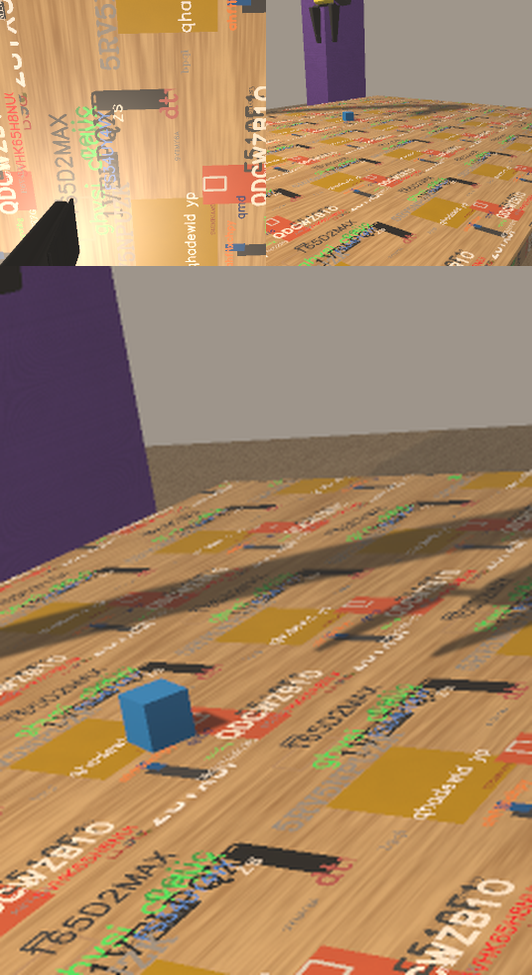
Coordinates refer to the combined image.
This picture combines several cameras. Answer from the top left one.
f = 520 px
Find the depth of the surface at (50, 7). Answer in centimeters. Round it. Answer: ~37 centimeters.
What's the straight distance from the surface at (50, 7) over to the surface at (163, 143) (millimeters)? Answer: ~126 millimeters.
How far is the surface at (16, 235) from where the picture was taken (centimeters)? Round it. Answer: ~44 centimeters.
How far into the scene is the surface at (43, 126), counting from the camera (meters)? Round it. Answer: ~0.40 meters.
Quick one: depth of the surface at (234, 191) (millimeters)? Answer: ~410 millimeters.
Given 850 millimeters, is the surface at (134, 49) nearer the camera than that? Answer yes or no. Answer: Yes.
